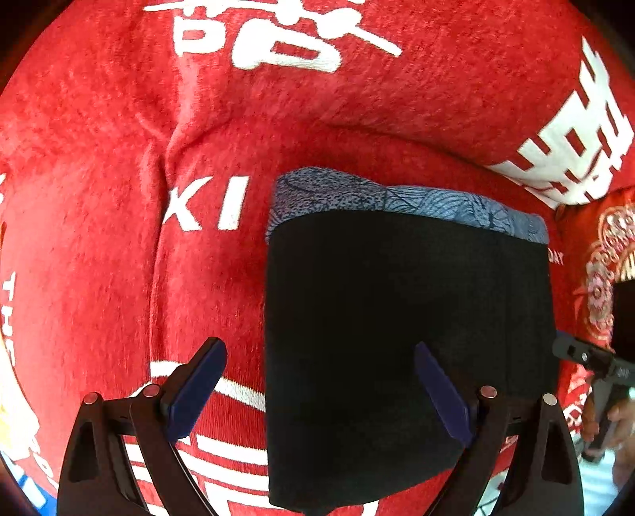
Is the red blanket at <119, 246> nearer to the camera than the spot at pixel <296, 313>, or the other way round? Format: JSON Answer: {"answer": "spot at pixel <296, 313>"}
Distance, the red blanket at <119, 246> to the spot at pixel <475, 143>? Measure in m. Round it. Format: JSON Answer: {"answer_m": 0.33}
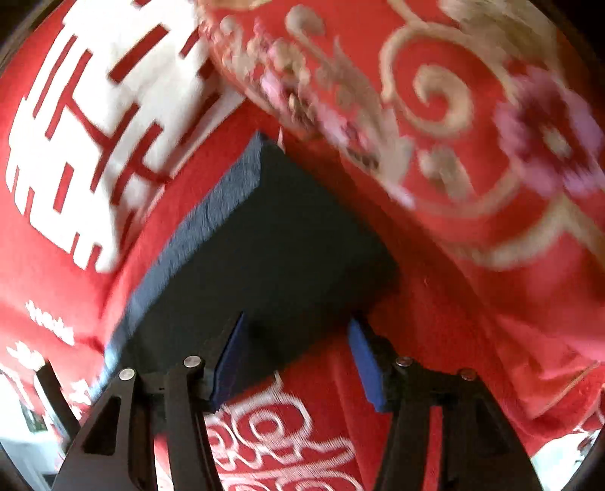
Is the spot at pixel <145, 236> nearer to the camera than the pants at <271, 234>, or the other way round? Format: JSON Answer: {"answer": "pants at <271, 234>"}
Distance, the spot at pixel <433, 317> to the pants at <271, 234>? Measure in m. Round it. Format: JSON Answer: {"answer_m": 0.11}
